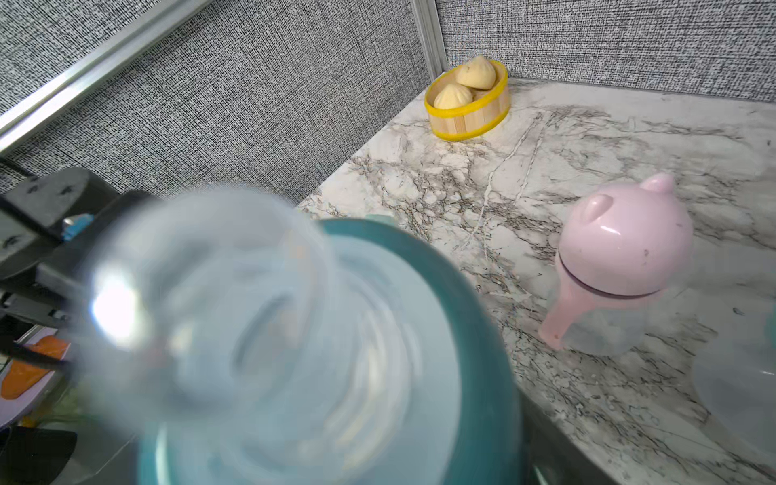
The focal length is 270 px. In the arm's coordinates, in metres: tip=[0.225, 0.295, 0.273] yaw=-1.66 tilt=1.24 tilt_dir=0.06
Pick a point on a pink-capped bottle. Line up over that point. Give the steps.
Pink-capped bottle: at (621, 269)
Spot straight below the gripper: (483, 465)
Error right in the picture: about 0.126 m
Error up in the picture: about 0.076 m
Picture right, in the arm's axes = (cos(yaw), sin(yaw)) = (cos(-1.66), sin(-1.66)) = (-0.089, -0.996)
Picture up, in the arm's axes = (-sin(yaw), cos(yaw)) = (0.996, -0.089)
Move = error right * picture right + error up * picture up = 0.126 * (-0.089, -0.996) + 0.076 * (0.996, -0.089) = (0.064, -0.132) m
Goal = tip + move = (0.225, 0.295) + (0.064, -0.132) = (0.289, 0.163) m
Length of the move = sqrt(0.064^2 + (-0.132)^2) = 0.147 m
Lined up before moving (within 0.02 m)? 0.147 >= 0.02, so no
